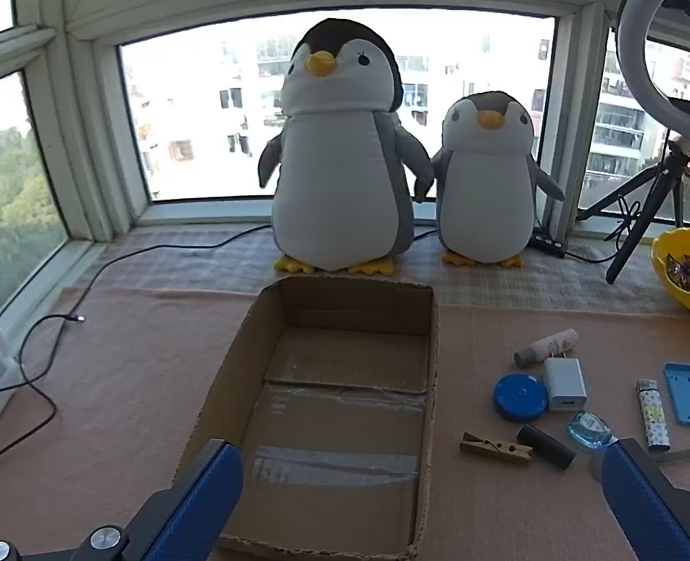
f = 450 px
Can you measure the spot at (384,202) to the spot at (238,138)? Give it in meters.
0.282
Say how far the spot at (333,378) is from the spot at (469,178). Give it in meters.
0.273
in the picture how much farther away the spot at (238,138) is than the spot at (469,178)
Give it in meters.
0.158
